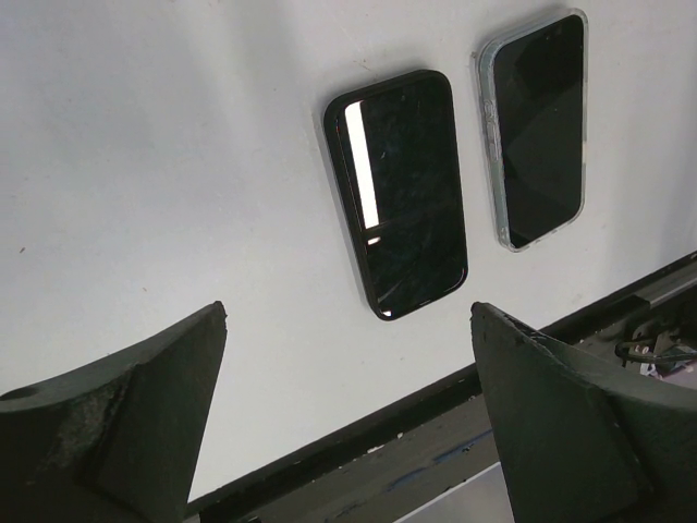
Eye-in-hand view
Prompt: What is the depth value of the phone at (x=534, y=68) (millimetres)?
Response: Roughly 255 millimetres.

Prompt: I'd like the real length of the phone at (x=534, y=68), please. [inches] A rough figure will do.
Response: Roughly 6 inches.

